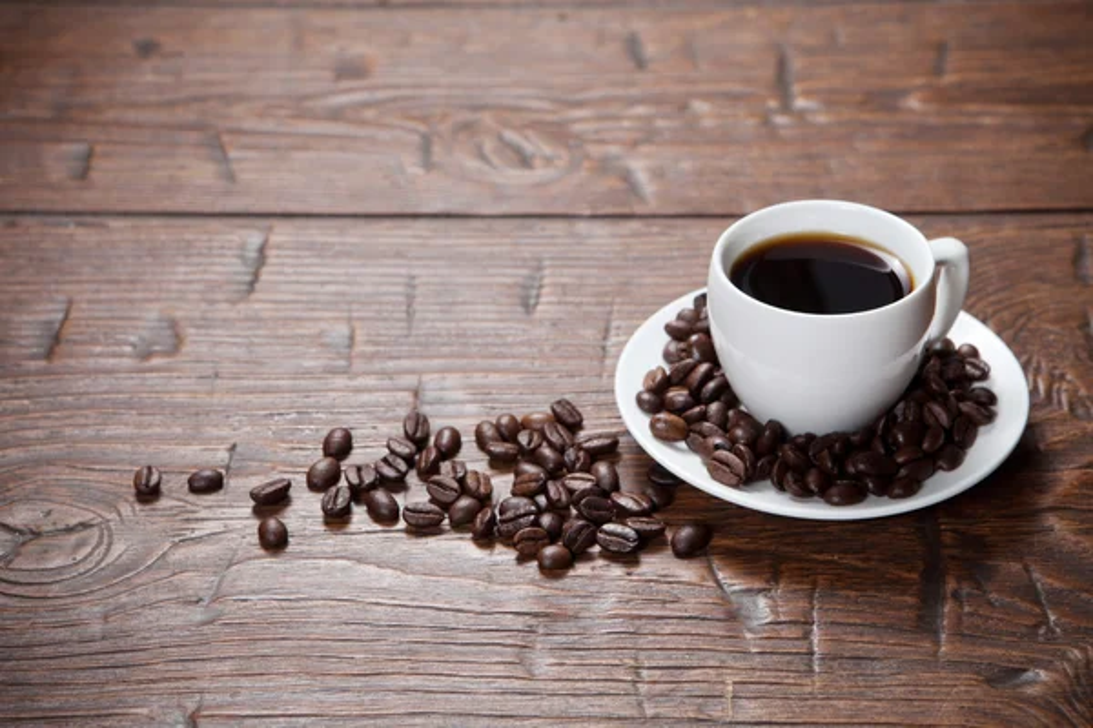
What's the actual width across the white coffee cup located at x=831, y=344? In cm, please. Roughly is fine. It's about 8 centimeters across.
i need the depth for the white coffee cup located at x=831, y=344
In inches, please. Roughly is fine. The depth is 26 inches.
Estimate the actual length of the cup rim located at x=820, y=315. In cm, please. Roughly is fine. About 8 centimeters.
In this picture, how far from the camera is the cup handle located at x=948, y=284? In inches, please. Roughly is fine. Roughly 28 inches.
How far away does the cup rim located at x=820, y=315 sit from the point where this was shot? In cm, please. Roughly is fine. It's about 66 centimeters away.
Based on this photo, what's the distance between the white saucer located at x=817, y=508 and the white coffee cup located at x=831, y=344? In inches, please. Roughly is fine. ~2 inches
